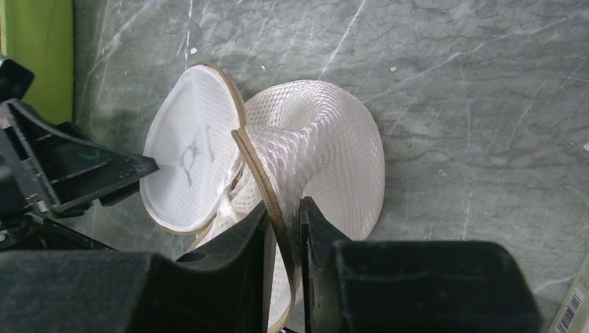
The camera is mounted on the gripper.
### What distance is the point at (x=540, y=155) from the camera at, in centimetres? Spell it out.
Twenty centimetres

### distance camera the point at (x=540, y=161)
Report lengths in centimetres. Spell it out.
Twenty centimetres

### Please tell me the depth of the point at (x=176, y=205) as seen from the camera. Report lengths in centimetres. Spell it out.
Twenty-eight centimetres

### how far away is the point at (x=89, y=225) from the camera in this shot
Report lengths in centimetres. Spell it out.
Forty-one centimetres

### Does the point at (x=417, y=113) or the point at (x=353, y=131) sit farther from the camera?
The point at (x=417, y=113)

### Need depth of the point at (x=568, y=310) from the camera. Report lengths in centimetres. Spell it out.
Nineteen centimetres

